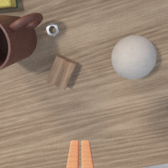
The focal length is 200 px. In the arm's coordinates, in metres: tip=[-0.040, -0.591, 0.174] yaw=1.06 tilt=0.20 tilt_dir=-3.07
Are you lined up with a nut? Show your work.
Nut: at (49, 30)
Spot straight below the gripper: (96, 58)
Offset right in the picture ≈ -0.079 m
Offset up in the picture ≈ 0.047 m
Picture right, in the arm's axes = (cos(yaw), sin(yaw)) = (cos(1.06), sin(1.06)) = (0.489, 0.872)
Picture up, in the arm's axes = (-sin(yaw), cos(yaw)) = (-0.872, 0.489)
Move = offset right * picture right + offset up * picture up = -0.079 * (0.489, 0.872) + 0.047 * (-0.872, 0.489) = (-0.080, -0.046) m
Goal = tip + move = (-0.040, -0.591) + (-0.080, -0.046) = (-0.120, -0.637) m
Distance to move = sqrt((-0.080)^2 + (-0.046)^2) = 0.092 m
Lined up (within 0.02 m)? 0.092 >= 0.02, so no
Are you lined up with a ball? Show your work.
Ball: at (133, 57)
Spot straight below the gripper: (96, 58)
Offset right in the picture ≈ 0.053 m
Offset up in the picture ≈ 0.015 m
Picture right, in the arm's axes = (cos(yaw), sin(yaw)) = (cos(1.06), sin(1.06)) = (0.489, 0.872)
Picture up, in the arm's axes = (-sin(yaw), cos(yaw)) = (-0.872, 0.489)
Move = offset right * picture right + offset up * picture up = 0.053 * (0.489, 0.872) + 0.015 * (-0.872, 0.489) = (0.013, 0.054) m
Goal = tip + move = (-0.040, -0.591) + (0.013, 0.054) = (-0.027, -0.537) m
Distance to move = sqrt(0.013^2 + 0.054^2) = 0.056 m
Lined up (within 0.02 m)? 0.056 >= 0.02, so no
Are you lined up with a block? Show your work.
Block: at (61, 71)
Spot straight below the gripper: (96, 58)
Offset right in the picture ≈ -0.057 m
Offset up in the picture ≈ -0.018 m
Picture right, in the arm's axes = (cos(yaw), sin(yaw)) = (cos(1.06), sin(1.06)) = (0.489, 0.872)
Picture up, in the arm's axes = (-sin(yaw), cos(yaw)) = (-0.872, 0.489)
Move = offset right * picture right + offset up * picture up = -0.057 * (0.489, 0.872) + (-0.018) * (-0.872, 0.489) = (-0.012, -0.059) m
Goal = tip + move = (-0.040, -0.591) + (-0.012, -0.059) = (-0.052, -0.650) m
Distance to move = sqrt((-0.012)^2 + (-0.059)^2) = 0.060 m
Lined up (within 0.02 m)? 0.060 >= 0.02, so no
